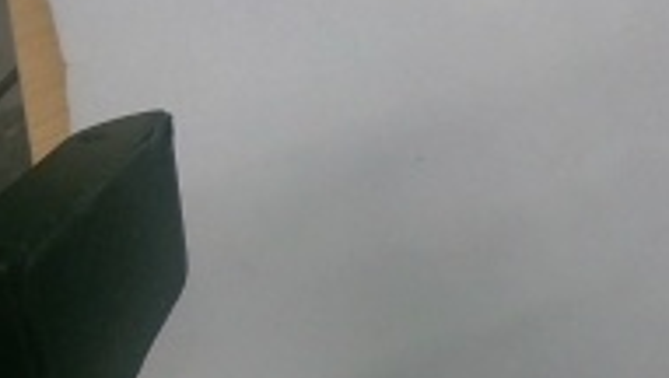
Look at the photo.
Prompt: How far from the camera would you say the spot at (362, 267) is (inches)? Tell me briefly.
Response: Roughly 6.5 in from the viewpoint.

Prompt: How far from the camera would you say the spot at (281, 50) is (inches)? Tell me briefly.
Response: Roughly 7.5 in from the viewpoint.

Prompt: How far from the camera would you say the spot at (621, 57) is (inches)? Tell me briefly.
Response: Roughly 6.8 in from the viewpoint.

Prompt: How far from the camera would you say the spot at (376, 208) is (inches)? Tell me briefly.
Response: Roughly 6.7 in from the viewpoint.

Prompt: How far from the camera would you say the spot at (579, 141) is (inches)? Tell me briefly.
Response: Roughly 6.6 in from the viewpoint.

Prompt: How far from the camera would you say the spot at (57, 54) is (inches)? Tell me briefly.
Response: Roughly 8.5 in from the viewpoint.

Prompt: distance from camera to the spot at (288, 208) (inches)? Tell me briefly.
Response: 6.9 in from the camera.

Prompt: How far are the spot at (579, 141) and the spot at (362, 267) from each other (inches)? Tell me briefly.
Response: The distance is about 2.2 in.

